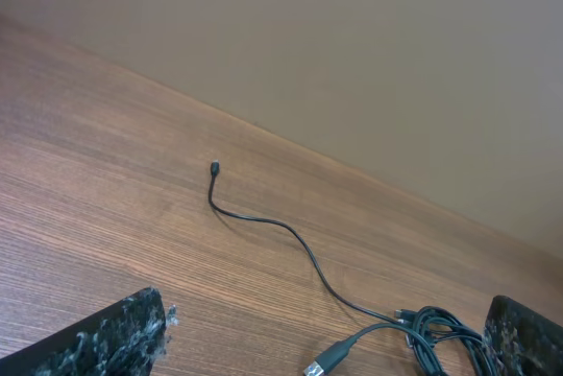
Q: Side offset from my fingertips to the small plug at (x=215, y=163)? [millimeters]
A: It comes to 149 mm left.
Q: Estimate the camera's range to the small plug at (x=215, y=163). [millimeters]
A: 437 mm or so.
